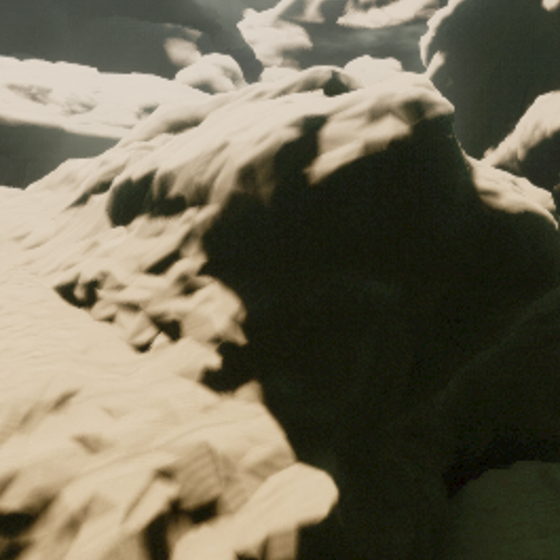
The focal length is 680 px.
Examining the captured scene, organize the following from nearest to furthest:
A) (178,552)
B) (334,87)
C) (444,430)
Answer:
1. (178,552)
2. (444,430)
3. (334,87)

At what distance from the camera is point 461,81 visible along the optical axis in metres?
42.7

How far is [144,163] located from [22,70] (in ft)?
147

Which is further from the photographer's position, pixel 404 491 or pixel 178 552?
pixel 404 491

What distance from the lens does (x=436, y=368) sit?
14.4 metres

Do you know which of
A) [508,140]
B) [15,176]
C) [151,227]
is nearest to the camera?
[151,227]

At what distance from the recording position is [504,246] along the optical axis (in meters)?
12.9

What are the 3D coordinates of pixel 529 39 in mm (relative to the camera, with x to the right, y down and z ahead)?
(15490, -14956, 40626)

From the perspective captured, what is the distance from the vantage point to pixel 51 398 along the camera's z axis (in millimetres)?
11363

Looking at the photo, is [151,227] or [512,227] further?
[151,227]

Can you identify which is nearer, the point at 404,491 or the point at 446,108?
the point at 446,108

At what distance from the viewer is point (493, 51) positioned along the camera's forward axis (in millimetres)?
41861

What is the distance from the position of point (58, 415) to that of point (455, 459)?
35.8ft

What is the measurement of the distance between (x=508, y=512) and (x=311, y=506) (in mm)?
6997

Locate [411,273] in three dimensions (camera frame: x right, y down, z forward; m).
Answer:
(2.48, -0.14, 12.55)

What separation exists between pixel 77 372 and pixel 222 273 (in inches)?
129

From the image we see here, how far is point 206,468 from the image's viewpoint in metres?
10.6

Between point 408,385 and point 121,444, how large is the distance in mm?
6120

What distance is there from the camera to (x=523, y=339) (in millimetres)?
18073

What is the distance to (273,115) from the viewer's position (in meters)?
14.2

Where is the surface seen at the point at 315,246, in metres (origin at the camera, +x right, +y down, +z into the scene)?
(0.71, -0.66, 12.72)

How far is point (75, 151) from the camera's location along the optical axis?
4802 cm

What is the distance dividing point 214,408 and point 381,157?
5292 millimetres
